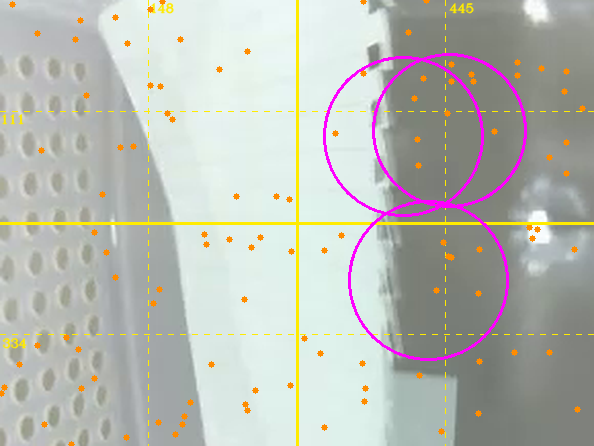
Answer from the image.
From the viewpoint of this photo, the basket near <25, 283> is 21.5 cm away.
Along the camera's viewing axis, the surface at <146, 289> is 24.5 cm out.
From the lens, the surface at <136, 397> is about 25.2 cm away.
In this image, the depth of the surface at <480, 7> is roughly 19.8 cm.
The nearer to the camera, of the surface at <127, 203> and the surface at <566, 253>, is the surface at <566, 253>.
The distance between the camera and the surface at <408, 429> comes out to 21.4 cm.
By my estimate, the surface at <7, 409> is 20.5 cm from the camera.
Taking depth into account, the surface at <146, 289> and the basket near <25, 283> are 4.4 cm apart.
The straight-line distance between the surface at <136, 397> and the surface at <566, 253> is 15.1 cm.
